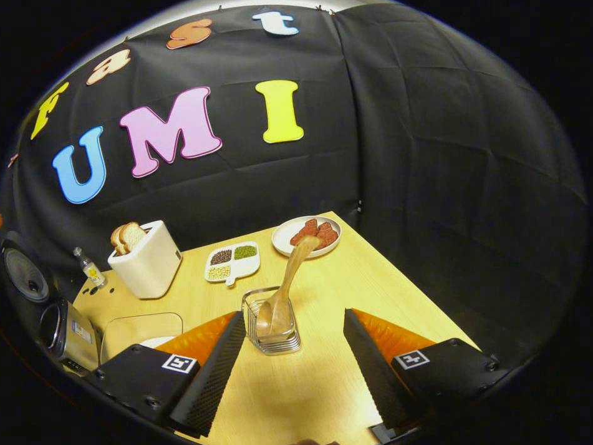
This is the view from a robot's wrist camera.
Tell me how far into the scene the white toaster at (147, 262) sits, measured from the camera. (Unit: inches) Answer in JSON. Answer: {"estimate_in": 15.5}
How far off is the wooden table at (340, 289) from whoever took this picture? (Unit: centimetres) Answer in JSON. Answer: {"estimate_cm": 38.5}
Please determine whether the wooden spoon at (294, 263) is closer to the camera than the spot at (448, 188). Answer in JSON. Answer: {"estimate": true}
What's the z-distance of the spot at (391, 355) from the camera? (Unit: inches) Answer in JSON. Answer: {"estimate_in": 2.7}
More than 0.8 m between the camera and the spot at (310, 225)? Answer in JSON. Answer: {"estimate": false}
